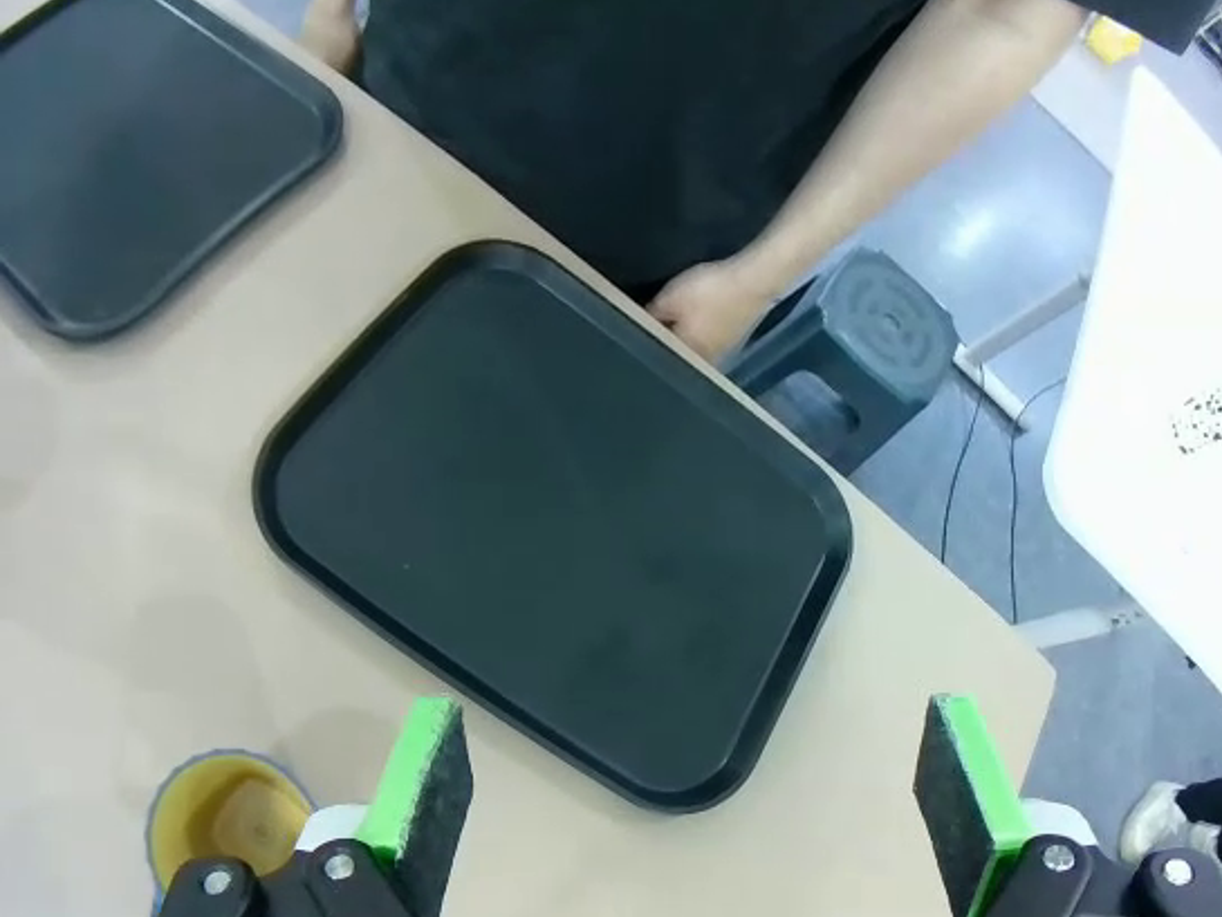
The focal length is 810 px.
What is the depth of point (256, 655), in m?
0.383
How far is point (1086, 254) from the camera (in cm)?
256.7
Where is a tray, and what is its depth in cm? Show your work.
Location: (510, 478)
Opposite edges: (343, 354), (788, 687)
Size in pixels = √((788 - 343)² + (687 - 354)²) = 556 px
Physical size ≈ 34.6 cm
Depth = focal length × physical size / size in pixels = 810 × 34.6 / 556 = 50.4 cm
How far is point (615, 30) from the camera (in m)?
0.407
